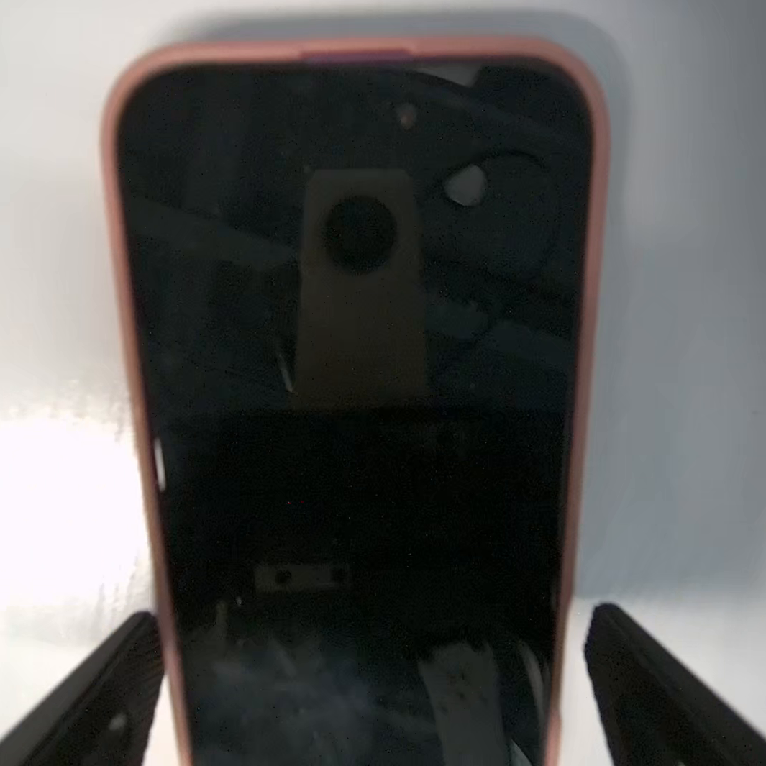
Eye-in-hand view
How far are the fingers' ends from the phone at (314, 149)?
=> 8.2 cm
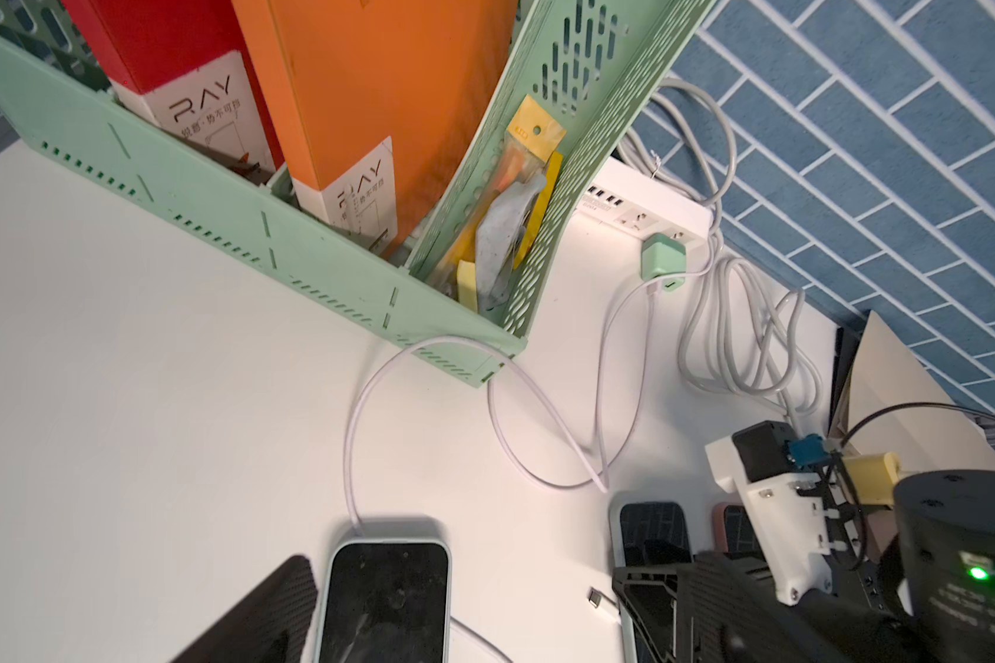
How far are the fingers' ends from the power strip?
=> 36.4 cm
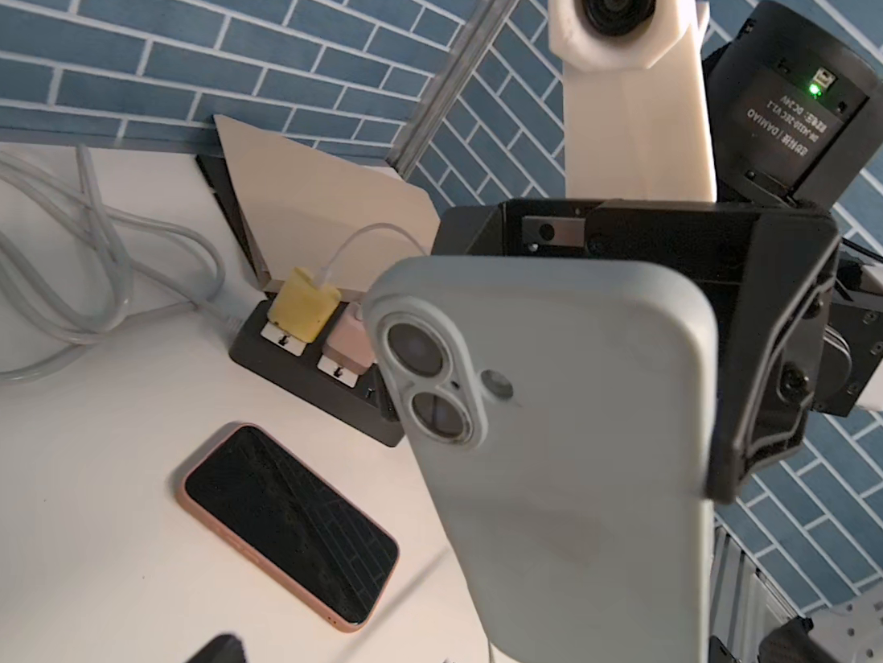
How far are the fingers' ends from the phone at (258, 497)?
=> 32.2 cm
